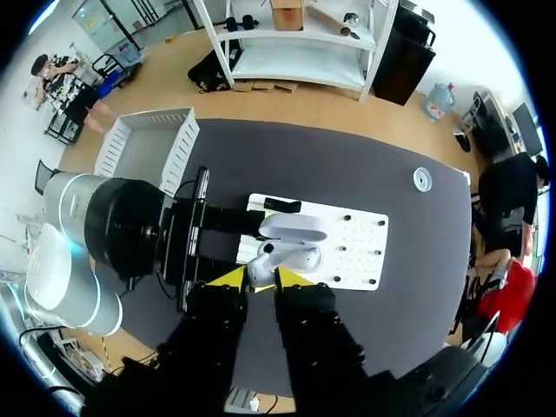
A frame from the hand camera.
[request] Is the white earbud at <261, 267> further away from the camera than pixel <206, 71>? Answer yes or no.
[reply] no
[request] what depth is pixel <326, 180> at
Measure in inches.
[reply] Depth: 14.4 inches.
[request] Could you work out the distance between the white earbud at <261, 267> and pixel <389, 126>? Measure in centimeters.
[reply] Looks like 160.3 centimeters.
